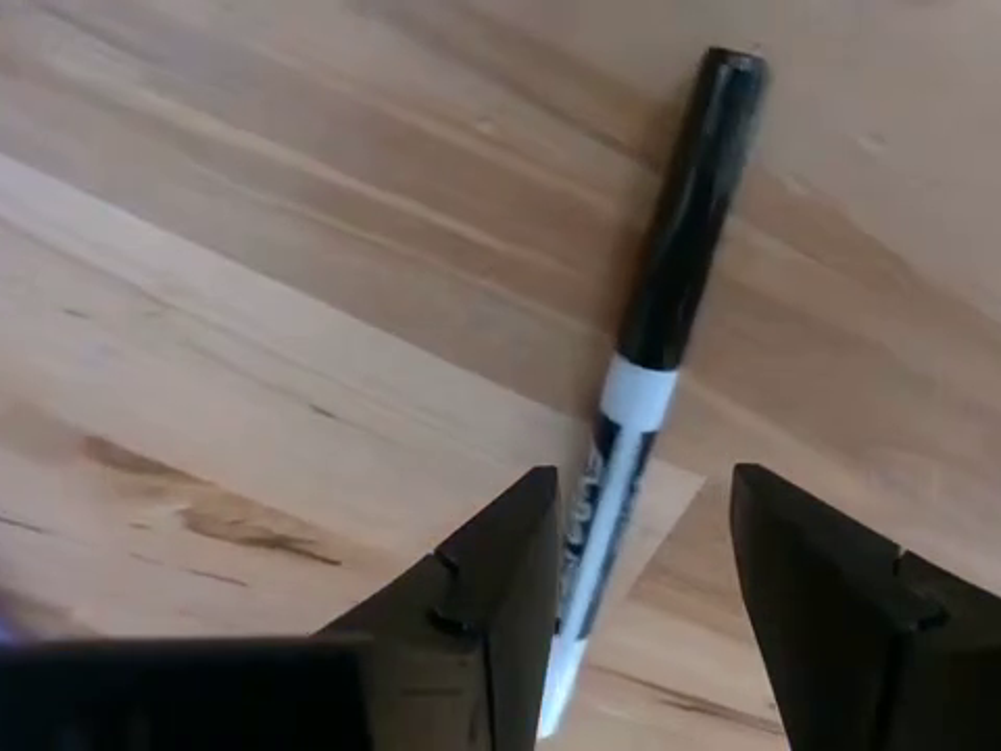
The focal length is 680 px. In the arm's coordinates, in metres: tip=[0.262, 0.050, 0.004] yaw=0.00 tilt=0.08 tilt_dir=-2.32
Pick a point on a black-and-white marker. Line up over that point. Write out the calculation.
Black-and-white marker: pixel (653, 313)
Where the gripper would land: (650, 452)
Offset right in the picture ~ 0.000 m
Offset up in the picture ~ 0.026 m
Picture right, in the arm's axes = (cos(yaw), sin(yaw)) = (cos(0.00), sin(0.00)) = (1.000, 0.000)
Picture up, in the arm's axes = (-sin(yaw), cos(yaw)) = (0.000, 1.000)
Move = offset right * picture right + offset up * picture up = 0.000 * (1.000, 0.000) + 0.026 * (0.000, 1.000) = (0.000, 0.026) m
Target = tip + move = (0.262, 0.050) + (0.000, 0.026) = (0.262, 0.076) m
Length of the move = sqrt(0.000**2 + 0.026**2) = 0.026 m
Lined up before moving (within 0.02 m)? 0.026 >= 0.02, so no
